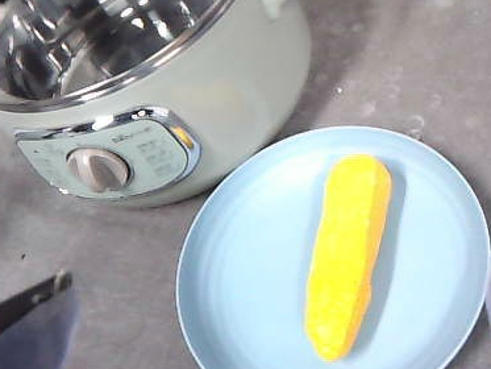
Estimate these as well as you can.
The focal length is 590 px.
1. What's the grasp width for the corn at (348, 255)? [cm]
3.9
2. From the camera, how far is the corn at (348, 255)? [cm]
35.0
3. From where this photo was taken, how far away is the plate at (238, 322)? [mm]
384
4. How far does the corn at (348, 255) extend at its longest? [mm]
130
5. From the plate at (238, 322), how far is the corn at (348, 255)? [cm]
8.9
